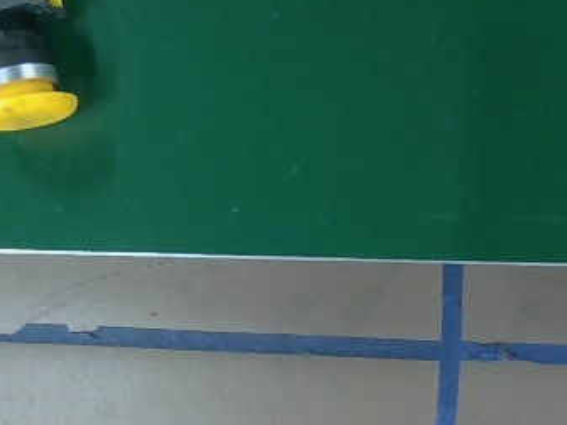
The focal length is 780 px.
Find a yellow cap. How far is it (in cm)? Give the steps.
Pixel: (19, 105)
Edge pixels: (20, 79), (27, 128)
Apparent size = sqrt((27 - 20)**2 + (128 - 79)**2) = 49 px
Real size ~ 1.8 cm
Distance from the camera = focal length * real size / apparent size = 780 * 1.8 / 49 = 28.7 cm
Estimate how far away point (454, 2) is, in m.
0.297
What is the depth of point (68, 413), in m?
0.396
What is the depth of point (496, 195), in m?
0.302
